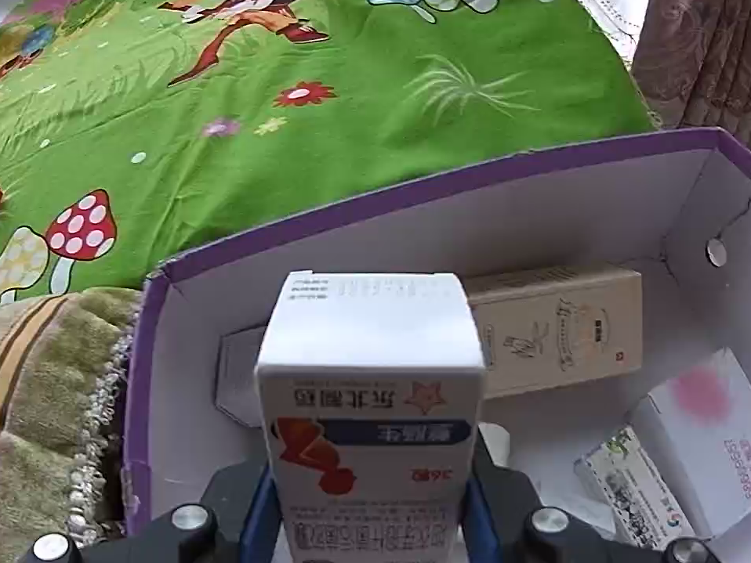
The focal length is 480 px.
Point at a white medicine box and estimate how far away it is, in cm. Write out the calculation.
Pixel: (367, 363)
Endpoints: (263, 421), (477, 423)
Apparent size = sqrt((477 - 263)^2 + (423 - 421)^2) = 214 px
Actual size: about 3.9 cm
Distance from the camera = focal length * actual size / apparent size = 480 * 3.9 / 214 = 8.7 cm
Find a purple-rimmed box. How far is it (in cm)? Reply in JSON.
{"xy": [458, 225], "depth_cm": 22.1}
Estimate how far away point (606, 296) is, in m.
0.21
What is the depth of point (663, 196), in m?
0.24
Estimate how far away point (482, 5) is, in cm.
26.5
